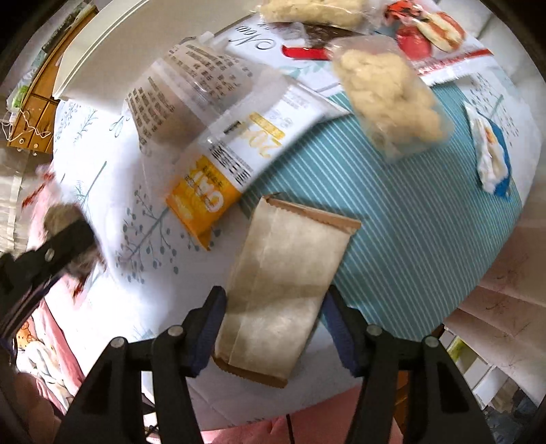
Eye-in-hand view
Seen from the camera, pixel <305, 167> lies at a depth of 11 cm.
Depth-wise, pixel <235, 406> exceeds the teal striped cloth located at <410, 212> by 2 cm.
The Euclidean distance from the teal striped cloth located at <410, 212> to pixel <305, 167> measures 6 cm.
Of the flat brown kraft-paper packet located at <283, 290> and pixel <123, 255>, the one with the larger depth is pixel <123, 255>.
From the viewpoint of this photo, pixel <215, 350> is 11 cm away.
